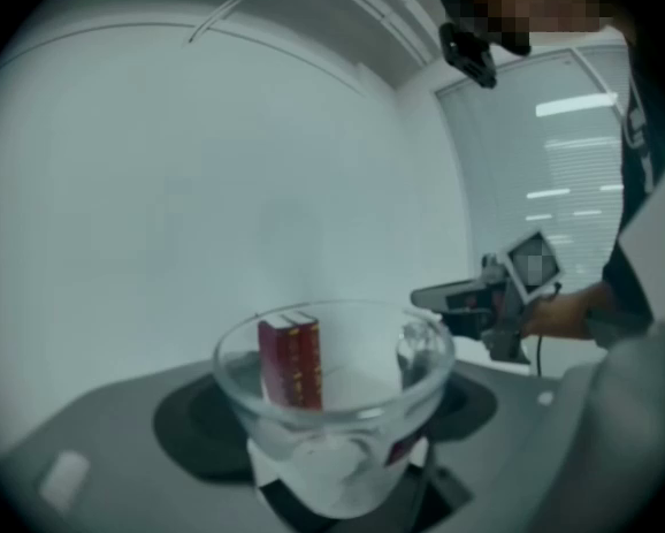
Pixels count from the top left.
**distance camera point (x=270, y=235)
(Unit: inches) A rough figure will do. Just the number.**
18

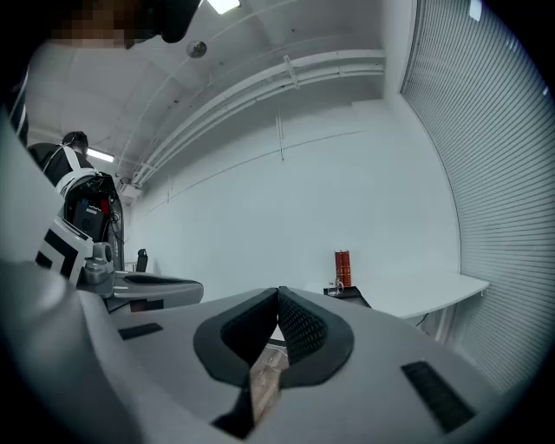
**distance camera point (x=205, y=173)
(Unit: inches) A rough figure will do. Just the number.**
72

